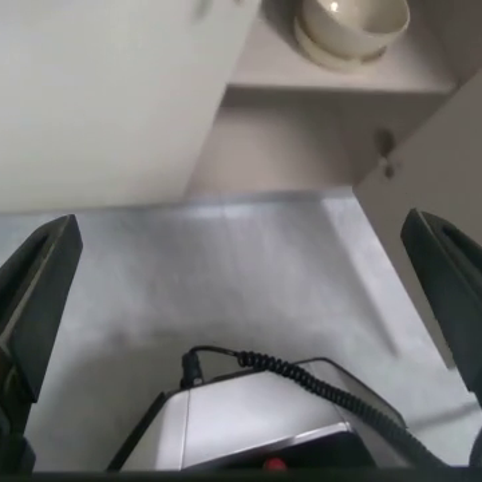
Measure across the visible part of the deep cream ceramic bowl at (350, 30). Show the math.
Actual size ≈ 13.0 cm
Opposite edges: (303, 30), (405, 30)
Size in pixels = 405 - 303 = 102 px
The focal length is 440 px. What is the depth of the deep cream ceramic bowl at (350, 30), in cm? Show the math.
Depth = focal length * actual size / size in pixels = 440 * 13.0 / 102 = 56.1 cm
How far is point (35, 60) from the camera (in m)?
0.459
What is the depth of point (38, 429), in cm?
69.8
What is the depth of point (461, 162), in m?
0.698
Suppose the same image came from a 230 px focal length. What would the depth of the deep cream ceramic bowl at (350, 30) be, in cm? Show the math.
Depth = focal length * actual size / size in pixels = 230 * 13.0 / 102 = 29.3 cm
